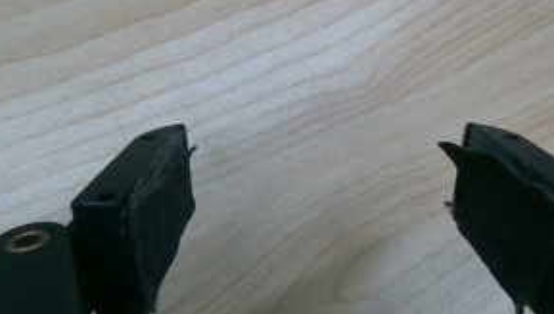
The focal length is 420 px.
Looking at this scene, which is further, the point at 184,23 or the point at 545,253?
the point at 184,23

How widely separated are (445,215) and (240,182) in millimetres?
65

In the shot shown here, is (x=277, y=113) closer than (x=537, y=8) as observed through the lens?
Yes

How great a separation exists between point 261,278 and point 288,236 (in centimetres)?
1.4

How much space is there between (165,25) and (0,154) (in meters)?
0.065

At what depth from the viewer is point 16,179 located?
121mm

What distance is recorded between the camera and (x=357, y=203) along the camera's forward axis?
127mm

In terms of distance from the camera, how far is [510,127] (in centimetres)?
14.3

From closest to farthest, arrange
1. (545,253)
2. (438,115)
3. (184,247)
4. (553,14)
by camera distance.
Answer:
1. (545,253)
2. (184,247)
3. (438,115)
4. (553,14)

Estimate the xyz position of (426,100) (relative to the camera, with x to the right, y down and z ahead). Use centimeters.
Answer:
(5.3, -2.0, 14.4)

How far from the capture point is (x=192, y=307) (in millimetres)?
112

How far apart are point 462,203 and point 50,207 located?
0.109m

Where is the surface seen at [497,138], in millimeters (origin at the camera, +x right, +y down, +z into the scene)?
(46, -4, 85)

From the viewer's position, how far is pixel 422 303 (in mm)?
117

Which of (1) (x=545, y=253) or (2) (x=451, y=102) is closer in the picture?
(1) (x=545, y=253)

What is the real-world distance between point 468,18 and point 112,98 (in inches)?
5.35

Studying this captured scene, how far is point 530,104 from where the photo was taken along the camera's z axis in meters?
0.148

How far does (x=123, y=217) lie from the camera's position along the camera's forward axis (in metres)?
0.068

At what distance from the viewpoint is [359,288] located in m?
0.117

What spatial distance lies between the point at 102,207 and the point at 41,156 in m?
0.071

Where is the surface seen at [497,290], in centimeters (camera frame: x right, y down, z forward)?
(6.6, 4.0, 12.0)

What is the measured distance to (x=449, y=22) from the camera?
0.160m

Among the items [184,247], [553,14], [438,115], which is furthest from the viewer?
[553,14]
